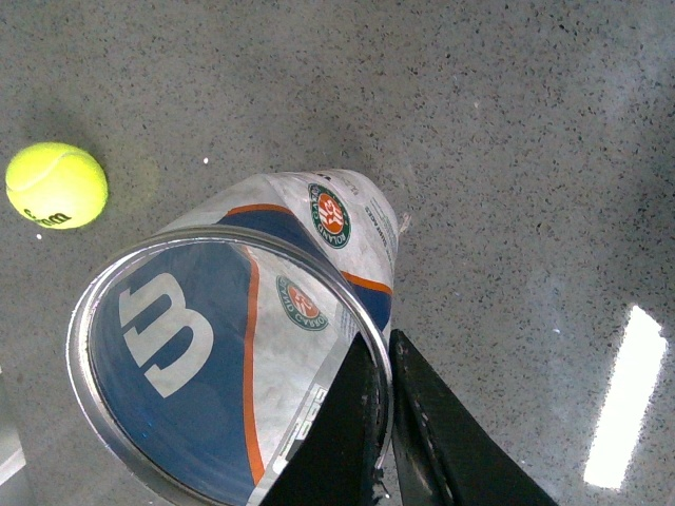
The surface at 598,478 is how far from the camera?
321 millimetres
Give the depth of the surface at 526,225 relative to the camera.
280 millimetres
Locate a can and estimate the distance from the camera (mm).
227,328, 140 millimetres
